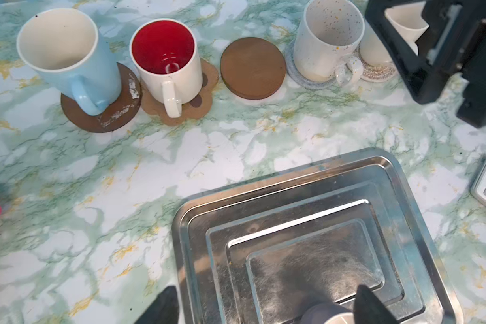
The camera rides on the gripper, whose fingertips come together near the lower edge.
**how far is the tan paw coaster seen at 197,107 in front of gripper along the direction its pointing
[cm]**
Around 33.9 cm

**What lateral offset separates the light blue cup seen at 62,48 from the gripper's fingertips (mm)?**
259 mm left

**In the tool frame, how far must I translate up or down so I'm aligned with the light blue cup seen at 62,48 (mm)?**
43 mm up

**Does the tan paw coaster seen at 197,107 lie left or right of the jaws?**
Left

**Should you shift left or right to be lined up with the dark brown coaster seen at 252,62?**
Left

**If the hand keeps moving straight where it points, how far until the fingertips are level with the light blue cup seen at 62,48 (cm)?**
Around 30.2 cm

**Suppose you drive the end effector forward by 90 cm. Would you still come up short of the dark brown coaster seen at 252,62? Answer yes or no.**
No

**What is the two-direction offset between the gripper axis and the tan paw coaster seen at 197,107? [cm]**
10.0 cm left, then 4.5 cm down

